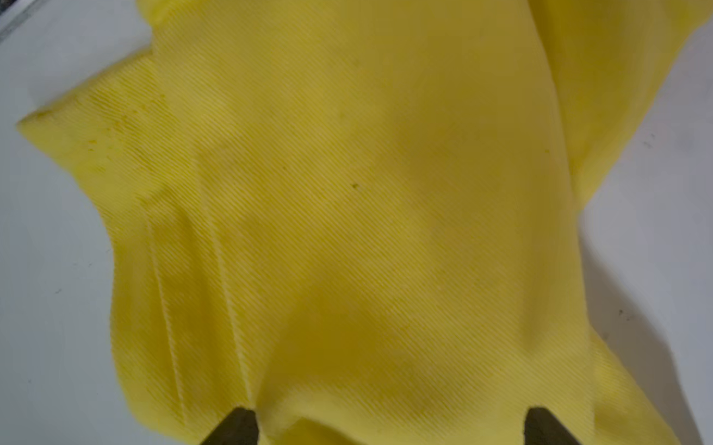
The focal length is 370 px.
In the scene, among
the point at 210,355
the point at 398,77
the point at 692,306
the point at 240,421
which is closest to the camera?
the point at 240,421

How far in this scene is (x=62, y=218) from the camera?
15.5 centimetres

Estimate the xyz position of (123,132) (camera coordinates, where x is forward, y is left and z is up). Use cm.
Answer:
(13.8, 8.2, 3.0)

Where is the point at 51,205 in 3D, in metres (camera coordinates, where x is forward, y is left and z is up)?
(0.153, 0.116, 0.006)

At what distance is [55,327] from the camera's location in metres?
0.173

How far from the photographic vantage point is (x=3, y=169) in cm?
14.9

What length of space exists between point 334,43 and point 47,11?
0.098m

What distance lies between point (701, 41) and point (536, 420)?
0.141 metres

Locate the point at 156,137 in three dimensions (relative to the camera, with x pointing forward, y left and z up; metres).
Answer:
(0.139, 0.071, 0.029)

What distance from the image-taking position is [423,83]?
109 millimetres

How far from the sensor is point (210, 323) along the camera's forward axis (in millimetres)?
139

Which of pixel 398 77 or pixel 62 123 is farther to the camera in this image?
pixel 62 123

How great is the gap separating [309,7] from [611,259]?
0.155m

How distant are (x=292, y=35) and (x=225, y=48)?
0.82 inches

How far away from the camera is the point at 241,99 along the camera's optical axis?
4.56 inches

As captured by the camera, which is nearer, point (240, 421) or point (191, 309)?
point (240, 421)

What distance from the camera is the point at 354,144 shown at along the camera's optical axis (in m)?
0.111

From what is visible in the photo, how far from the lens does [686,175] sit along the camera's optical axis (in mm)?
139

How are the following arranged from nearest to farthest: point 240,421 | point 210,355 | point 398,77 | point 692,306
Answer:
point 240,421
point 398,77
point 210,355
point 692,306

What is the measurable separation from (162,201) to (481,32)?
5.01 inches

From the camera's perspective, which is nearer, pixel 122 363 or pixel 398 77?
pixel 398 77

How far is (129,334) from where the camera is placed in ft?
0.460

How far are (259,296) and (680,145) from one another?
169 mm
